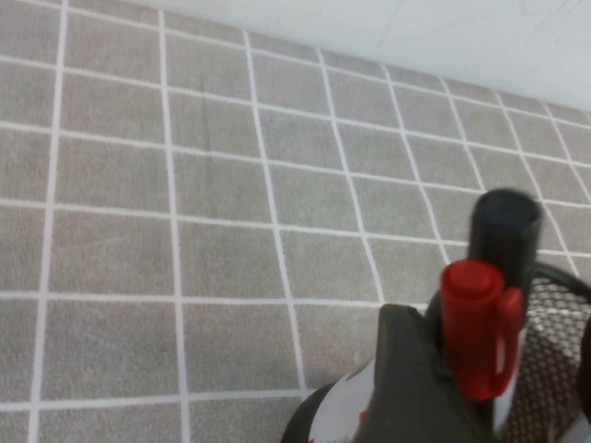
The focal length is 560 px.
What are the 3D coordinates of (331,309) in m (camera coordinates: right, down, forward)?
(0.019, 0.036, 0.250)

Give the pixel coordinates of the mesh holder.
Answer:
[554, 370]

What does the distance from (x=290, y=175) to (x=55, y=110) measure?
0.370 feet

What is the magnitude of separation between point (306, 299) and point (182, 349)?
2.40 inches

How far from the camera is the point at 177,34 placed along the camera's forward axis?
310 millimetres

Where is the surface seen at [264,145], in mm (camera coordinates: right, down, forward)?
(-13, -43, 290)

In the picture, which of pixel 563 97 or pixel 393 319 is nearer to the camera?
pixel 393 319

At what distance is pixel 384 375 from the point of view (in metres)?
0.083

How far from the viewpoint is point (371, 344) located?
248 mm

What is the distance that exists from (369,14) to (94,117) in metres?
0.188

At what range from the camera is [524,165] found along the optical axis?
0.373 meters

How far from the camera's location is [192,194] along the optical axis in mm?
255

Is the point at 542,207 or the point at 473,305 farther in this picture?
the point at 542,207

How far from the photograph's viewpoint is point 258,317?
23.3 cm

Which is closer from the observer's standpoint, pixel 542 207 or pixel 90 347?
pixel 90 347

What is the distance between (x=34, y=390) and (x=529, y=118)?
36.5 centimetres

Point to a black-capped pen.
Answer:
(505,232)

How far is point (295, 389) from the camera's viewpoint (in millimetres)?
223

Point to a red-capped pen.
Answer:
[476,327]

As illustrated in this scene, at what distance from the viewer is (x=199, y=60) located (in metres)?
0.305
